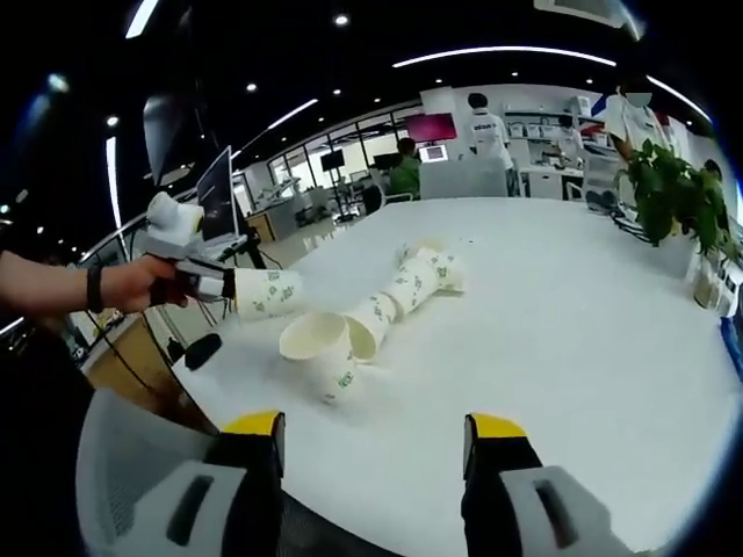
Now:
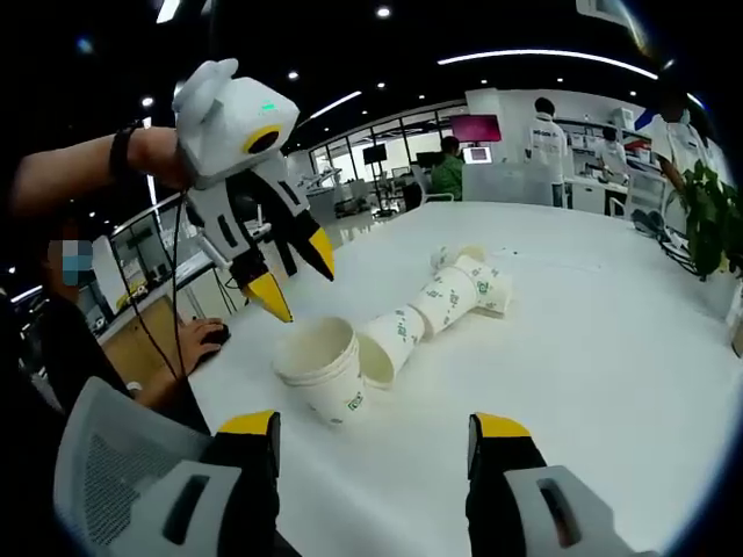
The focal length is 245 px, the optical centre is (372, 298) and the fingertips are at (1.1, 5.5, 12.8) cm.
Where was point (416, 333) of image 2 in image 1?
[389, 314]
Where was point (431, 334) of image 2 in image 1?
[402, 315]
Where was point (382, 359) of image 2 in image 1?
[365, 336]
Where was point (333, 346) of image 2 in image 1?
[328, 332]
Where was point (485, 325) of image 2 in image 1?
[448, 303]
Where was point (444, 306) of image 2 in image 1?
[410, 290]
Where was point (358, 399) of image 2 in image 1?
[348, 378]
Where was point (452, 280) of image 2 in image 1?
[415, 268]
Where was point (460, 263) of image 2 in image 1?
[421, 254]
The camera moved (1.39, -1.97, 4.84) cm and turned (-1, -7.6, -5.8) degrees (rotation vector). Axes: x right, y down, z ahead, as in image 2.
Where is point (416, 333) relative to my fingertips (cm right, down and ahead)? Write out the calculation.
Match in image 1: (389, 314)
Lens distortion: small
Without the rotation = (389, 314) rotated by (1, 7.6, 5.8) degrees = (421, 313)
Shift in y = 313 - 333 = -20 px
Pixels from centre = 313 - 298 = 15 px
Depth = (focal length * move down - pixels from centre * move ahead) / shift = (245 * (-1.97) - 15 * 4.84) / (-20) = (-482.65 - 72.6) / (-20) = -555.25 / (-20) = 27.8 cm
Right of the camera = (x - centre x) * depth / focal length = (416 - 372) * 27.8 / 245 = 5.0 cm
Down from the camera = (y - centre y) * depth / focal length = (333 - 298) * 27.8 / 245 = 4.0 cm
From the fingertips = (right, down, depth) - fingertips = (5.0, 4.0, 27.8) - (1.1, 5.5, 12.8) = (3.9, -1.5, 15.0) cm
Between the fingers? no
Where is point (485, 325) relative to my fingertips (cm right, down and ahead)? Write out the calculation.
Match in image 1: (448, 303)
Lens distortion: too large to triangulate
Depth ≈ 30.8 cm
Right of the camera ≈ 15.5 cm
Down from the camera ≈ 3.6 cm
From the fingertips = (right, down, depth) - fingertips = (15.5, 3.6, 30.8) - (1.1, 5.5, 12.8) = (14.4, -1.9, 18.0) cm
Between the fingers? no
